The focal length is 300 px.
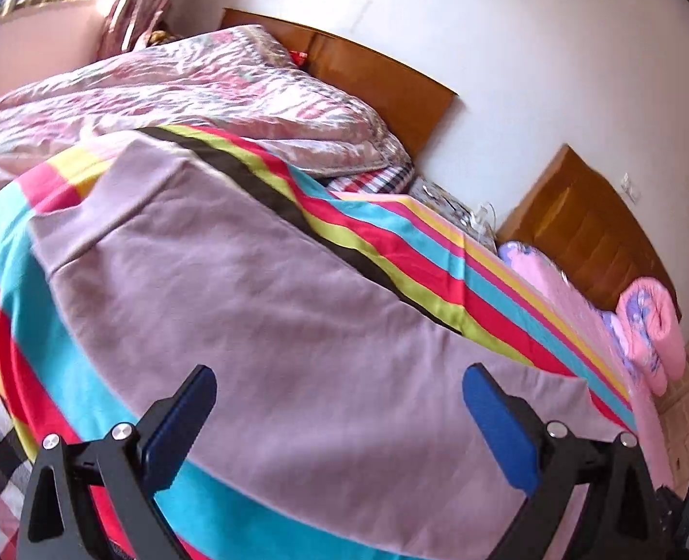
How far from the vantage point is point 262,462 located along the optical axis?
13.2 cm

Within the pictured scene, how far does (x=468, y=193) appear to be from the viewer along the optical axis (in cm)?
150.3

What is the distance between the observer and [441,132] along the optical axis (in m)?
1.376

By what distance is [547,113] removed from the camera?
1107 mm

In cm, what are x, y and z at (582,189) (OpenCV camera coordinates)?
(123.7, -47.6, 113.6)

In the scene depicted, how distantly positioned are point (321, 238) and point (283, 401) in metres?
0.181

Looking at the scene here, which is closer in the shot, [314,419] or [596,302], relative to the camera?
[314,419]

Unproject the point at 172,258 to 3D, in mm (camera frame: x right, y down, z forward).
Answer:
(-114, -14, 175)

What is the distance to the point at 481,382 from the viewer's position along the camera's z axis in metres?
0.095

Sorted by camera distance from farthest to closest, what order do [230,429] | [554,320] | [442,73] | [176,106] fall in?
[442,73], [176,106], [554,320], [230,429]

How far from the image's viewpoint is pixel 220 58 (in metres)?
1.035

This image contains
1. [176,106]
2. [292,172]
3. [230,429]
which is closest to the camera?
[230,429]

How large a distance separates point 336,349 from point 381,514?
0.397ft

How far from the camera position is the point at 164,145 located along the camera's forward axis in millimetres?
266

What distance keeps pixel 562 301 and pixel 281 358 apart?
1.222 m

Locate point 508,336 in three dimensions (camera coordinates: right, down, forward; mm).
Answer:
(225, 77, 362)

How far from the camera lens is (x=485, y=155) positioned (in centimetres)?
136.0

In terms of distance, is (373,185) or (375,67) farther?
(375,67)

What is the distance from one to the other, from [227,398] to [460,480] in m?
0.177

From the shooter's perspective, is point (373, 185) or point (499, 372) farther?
point (373, 185)

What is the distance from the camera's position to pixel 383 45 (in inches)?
47.07

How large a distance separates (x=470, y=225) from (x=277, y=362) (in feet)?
4.375

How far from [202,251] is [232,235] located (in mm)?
30
